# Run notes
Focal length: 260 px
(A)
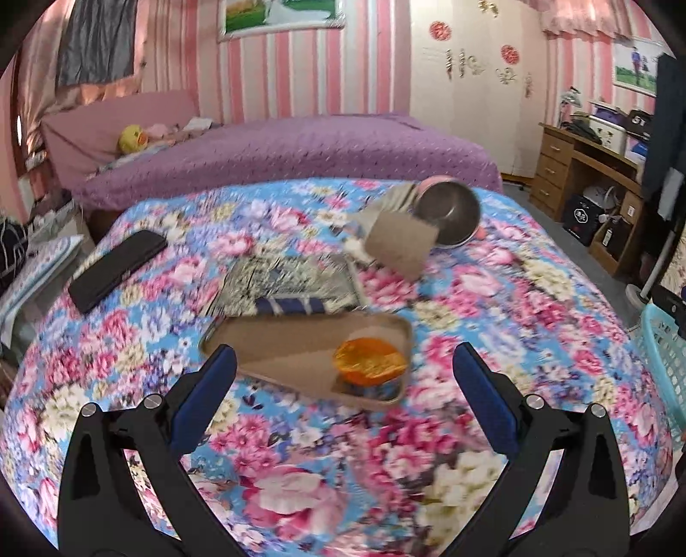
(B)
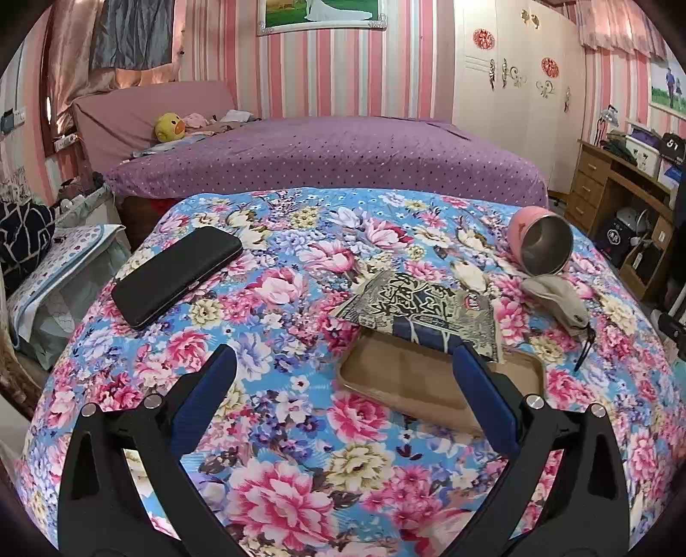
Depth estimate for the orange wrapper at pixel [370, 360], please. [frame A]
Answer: As far as I can tell, the orange wrapper at pixel [370, 360] is 146 millimetres from the camera.
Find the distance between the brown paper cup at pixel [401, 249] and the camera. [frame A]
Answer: The distance between the lens and the brown paper cup at pixel [401, 249] is 219 millimetres.
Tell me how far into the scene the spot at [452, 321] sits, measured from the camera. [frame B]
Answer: From where the picture was taken, the spot at [452, 321] is about 182 millimetres away.
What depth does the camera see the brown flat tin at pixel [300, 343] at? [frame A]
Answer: The brown flat tin at pixel [300, 343] lies at roughly 181 millimetres from the camera.
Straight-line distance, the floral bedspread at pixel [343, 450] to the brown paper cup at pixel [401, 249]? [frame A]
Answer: The floral bedspread at pixel [343, 450] and the brown paper cup at pixel [401, 249] sit about 160 millimetres from each other.
